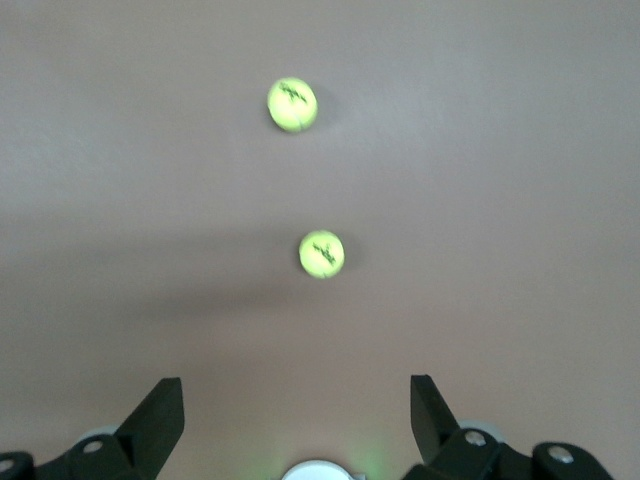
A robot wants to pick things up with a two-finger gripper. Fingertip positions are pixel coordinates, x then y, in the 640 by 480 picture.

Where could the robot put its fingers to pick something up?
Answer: [[265, 118], [320, 94]]

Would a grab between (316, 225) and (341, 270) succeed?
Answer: Yes

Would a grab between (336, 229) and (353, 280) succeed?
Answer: No

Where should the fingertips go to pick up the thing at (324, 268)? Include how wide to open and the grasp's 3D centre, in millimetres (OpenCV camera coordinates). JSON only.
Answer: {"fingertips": [[294, 253], [349, 251]], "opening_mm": 87, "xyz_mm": [0, 17, 607]}

